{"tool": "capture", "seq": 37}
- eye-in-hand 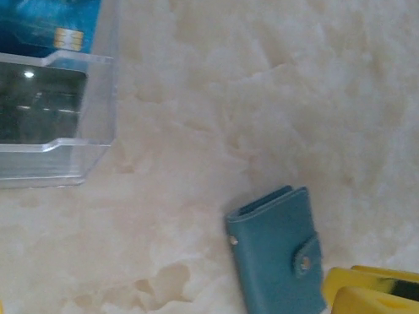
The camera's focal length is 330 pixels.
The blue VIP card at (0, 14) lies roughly 11.5 cm from the fingertips.
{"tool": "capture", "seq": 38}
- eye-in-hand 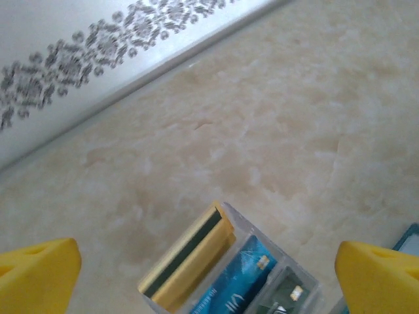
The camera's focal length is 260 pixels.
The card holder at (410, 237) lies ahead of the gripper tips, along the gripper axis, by 12.2 cm.
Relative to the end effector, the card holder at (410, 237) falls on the right.
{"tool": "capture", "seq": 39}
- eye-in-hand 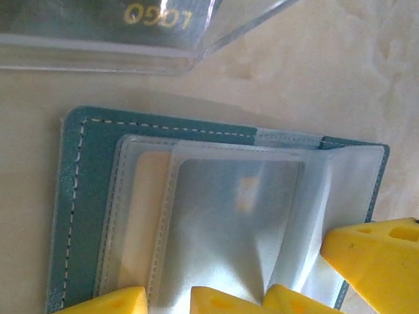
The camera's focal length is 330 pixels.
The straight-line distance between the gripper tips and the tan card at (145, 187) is 3.5 cm.
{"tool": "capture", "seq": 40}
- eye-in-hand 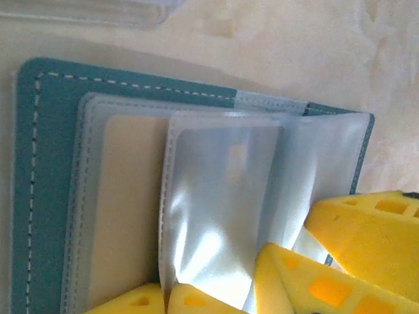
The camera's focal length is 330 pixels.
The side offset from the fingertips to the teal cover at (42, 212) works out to 2.6 cm to the left.
